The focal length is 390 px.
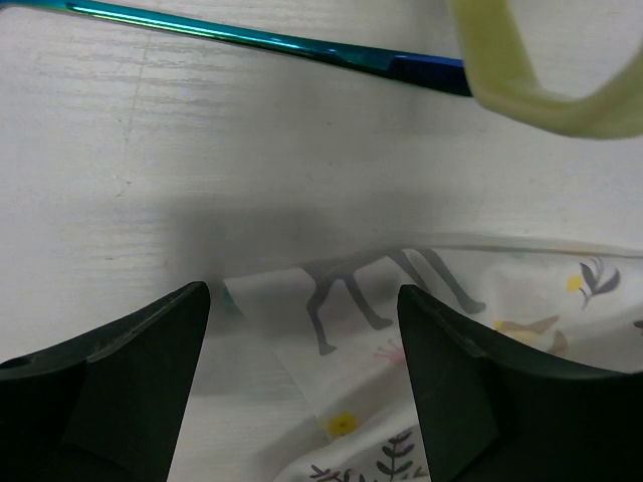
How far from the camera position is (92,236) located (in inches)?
5.40

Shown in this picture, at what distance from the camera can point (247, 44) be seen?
0.12 meters

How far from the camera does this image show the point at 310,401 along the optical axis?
17.4 centimetres

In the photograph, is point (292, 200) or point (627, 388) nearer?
point (627, 388)

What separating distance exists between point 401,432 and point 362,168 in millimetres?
127

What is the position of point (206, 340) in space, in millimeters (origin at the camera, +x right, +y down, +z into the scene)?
(-44, 38, 157)

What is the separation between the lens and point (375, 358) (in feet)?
0.56

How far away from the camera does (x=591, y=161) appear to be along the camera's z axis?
5.97 inches

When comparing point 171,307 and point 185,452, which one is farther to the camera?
point 185,452

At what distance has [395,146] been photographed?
14.0 cm

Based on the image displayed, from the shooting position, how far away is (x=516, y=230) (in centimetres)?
15.8

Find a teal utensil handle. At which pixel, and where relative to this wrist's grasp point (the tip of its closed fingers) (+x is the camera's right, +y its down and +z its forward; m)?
(252, 38), offset (-0.015, -0.083, -0.027)

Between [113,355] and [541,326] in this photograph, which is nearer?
[113,355]

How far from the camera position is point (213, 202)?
0.455ft

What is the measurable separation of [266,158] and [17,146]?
8.0 cm

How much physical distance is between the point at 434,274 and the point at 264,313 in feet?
0.23

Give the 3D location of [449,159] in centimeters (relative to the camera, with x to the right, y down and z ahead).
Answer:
(4.9, -3.3, 14.4)

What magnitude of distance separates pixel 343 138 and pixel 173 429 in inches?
4.24
